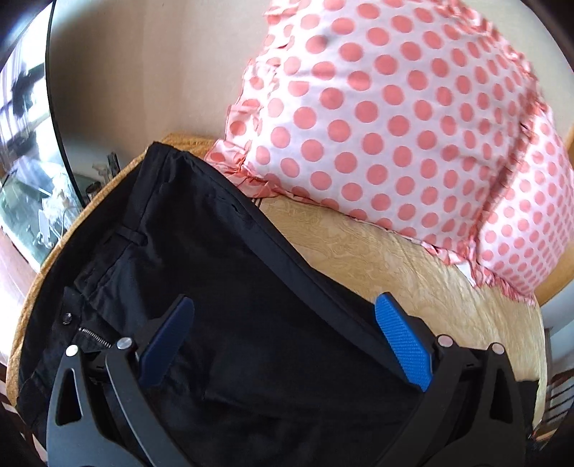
Q: distance camera the spot at x=153, y=154
[A] 4.5 in [B] 2.0 in [C] 9.8 in
A: [C] 9.8 in
Q: camera to the spot at x=366, y=382 distance pls
[A] 6.2 in [B] 1.5 in [C] 12.7 in [D] 3.0 in
A: [A] 6.2 in
Q: From the camera's point of view, which is nearer: the spot at x=310, y=413 or the spot at x=409, y=350?
[A] the spot at x=409, y=350 [B] the spot at x=310, y=413
A: [A] the spot at x=409, y=350
Q: What is the Euclidean distance between the spot at x=366, y=382 and the spot at x=310, y=413?
[A] 2.3 in [B] 3.2 in
A: [A] 2.3 in
Q: what is distance of the spot at x=281, y=304 to the camera
[A] 23.9 in [B] 13.5 in [C] 7.7 in
A: [C] 7.7 in
Q: How far is the spot at x=353, y=79 away from the spot at x=153, y=154?
[A] 10.8 in [B] 46.8 in [C] 22.5 in [D] 97.4 in
A: [A] 10.8 in
